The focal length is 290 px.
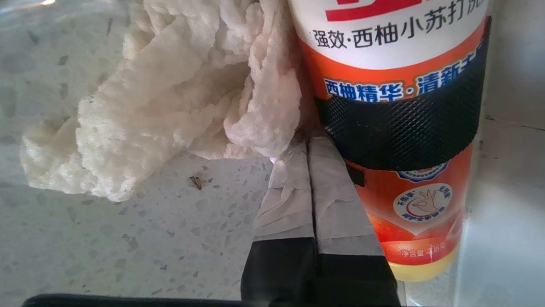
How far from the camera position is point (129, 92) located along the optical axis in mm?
69

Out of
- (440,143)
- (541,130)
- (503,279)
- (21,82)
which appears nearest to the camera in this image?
(21,82)

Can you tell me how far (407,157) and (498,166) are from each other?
8.3 cm

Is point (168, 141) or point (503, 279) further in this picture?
point (503, 279)

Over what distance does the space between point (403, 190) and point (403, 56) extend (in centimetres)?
4.9

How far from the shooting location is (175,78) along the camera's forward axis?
0.07 metres

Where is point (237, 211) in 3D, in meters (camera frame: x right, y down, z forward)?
(-0.014, 0.024, 0.117)

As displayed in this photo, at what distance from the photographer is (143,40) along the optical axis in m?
0.07

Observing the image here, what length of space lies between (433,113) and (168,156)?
74mm

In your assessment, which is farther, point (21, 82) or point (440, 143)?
point (440, 143)

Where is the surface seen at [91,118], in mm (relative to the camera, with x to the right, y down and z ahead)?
(-41, -8, 66)

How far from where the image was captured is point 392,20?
66 millimetres

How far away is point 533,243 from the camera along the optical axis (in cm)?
15.3

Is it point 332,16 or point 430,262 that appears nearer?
point 332,16

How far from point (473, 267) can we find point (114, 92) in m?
0.24

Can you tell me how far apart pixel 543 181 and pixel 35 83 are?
19.0cm

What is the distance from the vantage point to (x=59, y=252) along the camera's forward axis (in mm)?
81

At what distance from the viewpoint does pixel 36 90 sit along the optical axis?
67mm

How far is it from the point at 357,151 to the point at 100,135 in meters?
0.07

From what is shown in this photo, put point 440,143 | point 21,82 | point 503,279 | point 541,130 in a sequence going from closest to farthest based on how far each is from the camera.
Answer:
point 21,82 < point 440,143 < point 541,130 < point 503,279

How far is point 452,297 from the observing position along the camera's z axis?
0.787ft

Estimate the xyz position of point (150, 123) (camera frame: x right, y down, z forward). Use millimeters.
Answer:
(-30, -7, 71)

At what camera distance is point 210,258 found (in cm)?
11.7
